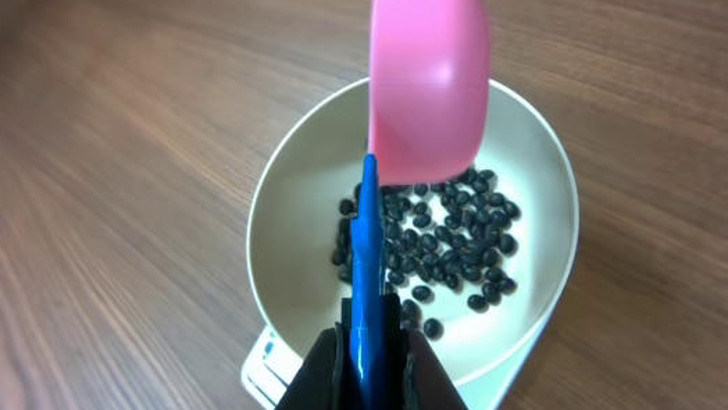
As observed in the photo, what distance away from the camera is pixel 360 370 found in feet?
0.26

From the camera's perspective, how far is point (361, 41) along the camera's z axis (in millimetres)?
407

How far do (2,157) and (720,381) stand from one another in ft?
2.41

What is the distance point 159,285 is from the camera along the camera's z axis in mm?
397

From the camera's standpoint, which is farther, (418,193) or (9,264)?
(9,264)

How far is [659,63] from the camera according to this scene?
298 mm

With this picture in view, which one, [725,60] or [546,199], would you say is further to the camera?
[725,60]

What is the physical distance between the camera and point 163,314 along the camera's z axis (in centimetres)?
38.5

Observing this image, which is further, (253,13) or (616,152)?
(253,13)

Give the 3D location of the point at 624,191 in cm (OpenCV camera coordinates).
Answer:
(16.5, -0.9, 28.0)

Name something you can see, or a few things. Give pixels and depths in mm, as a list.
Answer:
- bowl (268, 216): 261 mm

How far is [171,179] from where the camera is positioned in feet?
1.44

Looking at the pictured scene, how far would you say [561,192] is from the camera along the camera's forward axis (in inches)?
8.09

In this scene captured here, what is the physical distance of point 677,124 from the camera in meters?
0.28

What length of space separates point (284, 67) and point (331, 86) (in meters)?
0.06

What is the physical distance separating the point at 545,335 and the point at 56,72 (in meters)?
0.66

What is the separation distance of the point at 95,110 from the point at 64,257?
0.583 feet

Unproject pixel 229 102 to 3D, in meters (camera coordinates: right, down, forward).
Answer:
(-0.132, -0.102, 0.444)
